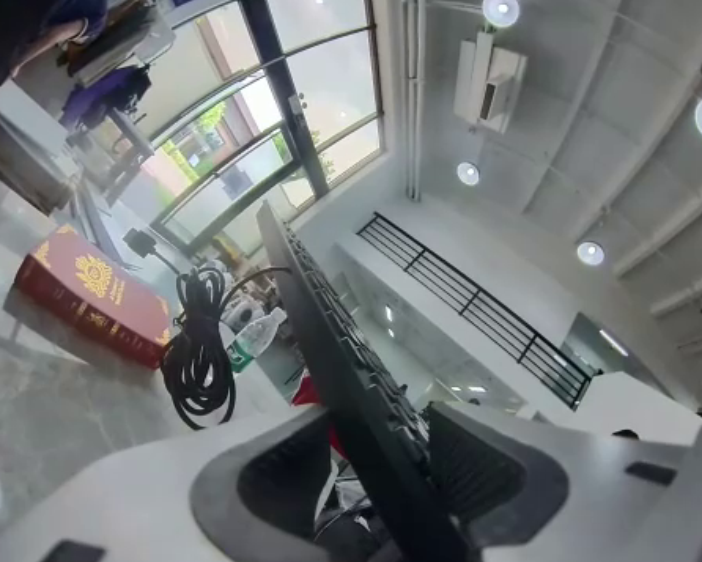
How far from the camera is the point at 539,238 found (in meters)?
1.958

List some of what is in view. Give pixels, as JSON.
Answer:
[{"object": "keyboard", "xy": [362, 402]}]

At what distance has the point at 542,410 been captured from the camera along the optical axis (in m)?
1.651

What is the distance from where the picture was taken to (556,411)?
160.1cm

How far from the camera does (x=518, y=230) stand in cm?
206.2
